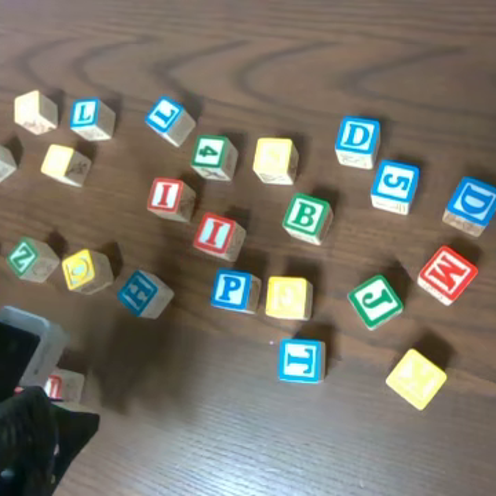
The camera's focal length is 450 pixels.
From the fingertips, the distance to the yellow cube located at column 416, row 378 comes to 24.2 cm.
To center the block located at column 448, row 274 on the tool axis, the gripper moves 12.8 cm to the right and 7.8 cm down.
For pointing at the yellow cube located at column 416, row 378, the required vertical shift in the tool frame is down.
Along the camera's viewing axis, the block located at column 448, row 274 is 31.5 cm out.
